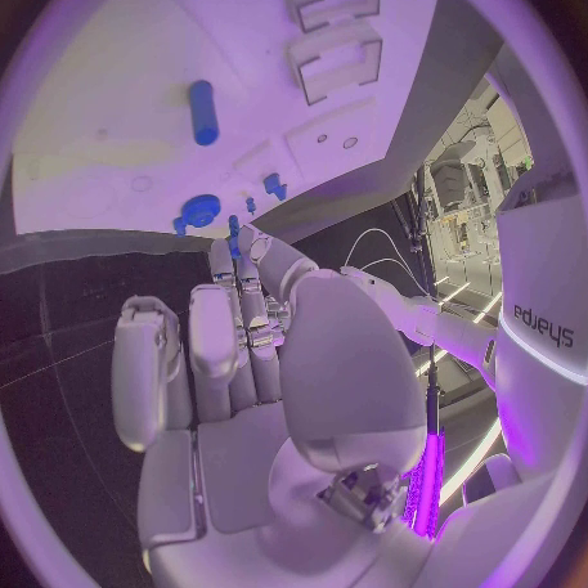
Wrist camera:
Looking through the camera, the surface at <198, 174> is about seventeen centimetres away.
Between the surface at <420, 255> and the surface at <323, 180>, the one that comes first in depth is the surface at <323, 180>.
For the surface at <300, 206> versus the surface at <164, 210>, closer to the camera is the surface at <164, 210>.
